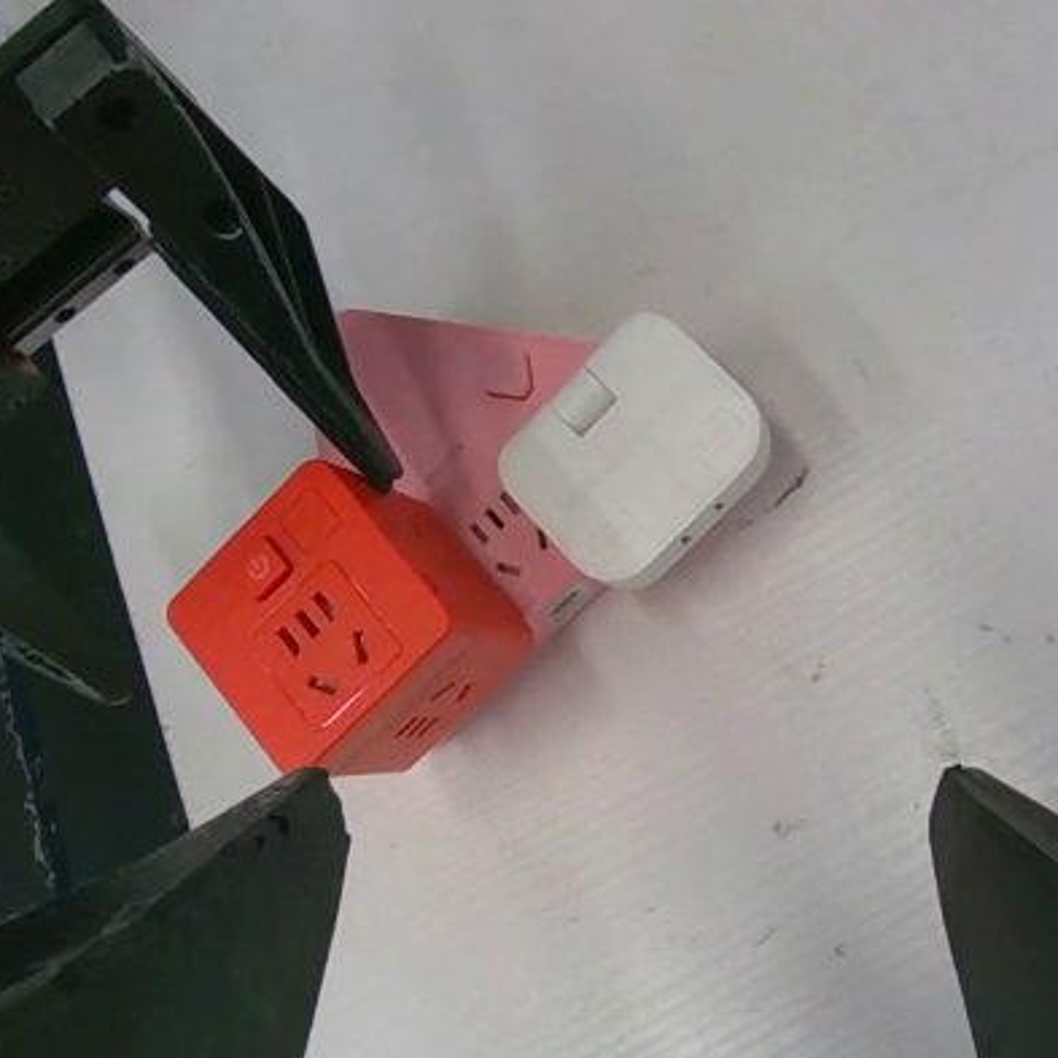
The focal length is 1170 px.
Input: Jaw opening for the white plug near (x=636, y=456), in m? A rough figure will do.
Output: The white plug near (x=636, y=456): about 0.06m.
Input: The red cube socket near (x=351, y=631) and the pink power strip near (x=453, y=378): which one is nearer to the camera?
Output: The red cube socket sits closer.
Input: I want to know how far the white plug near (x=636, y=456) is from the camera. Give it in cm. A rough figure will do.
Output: 31cm from the camera.
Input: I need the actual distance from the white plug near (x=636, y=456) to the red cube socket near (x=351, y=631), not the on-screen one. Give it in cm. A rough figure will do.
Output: Close to 9cm.
